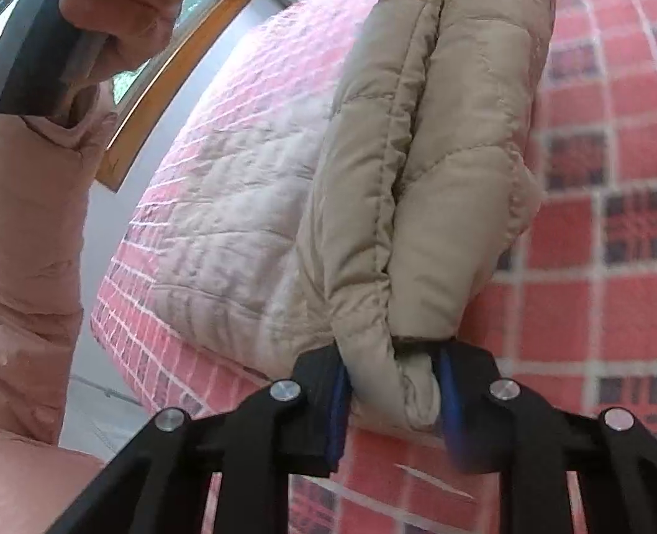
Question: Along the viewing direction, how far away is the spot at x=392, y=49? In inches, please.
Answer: The depth is 4.2 in.

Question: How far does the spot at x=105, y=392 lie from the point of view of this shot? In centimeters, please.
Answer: 149.0 cm from the camera.

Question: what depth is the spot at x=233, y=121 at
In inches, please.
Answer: Depth: 24.5 in.

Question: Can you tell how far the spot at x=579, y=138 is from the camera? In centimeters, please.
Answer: It's roughly 18.6 cm from the lens.

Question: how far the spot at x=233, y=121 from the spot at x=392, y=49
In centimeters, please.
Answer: Estimated: 57.8 cm.

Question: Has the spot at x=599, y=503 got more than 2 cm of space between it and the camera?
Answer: yes

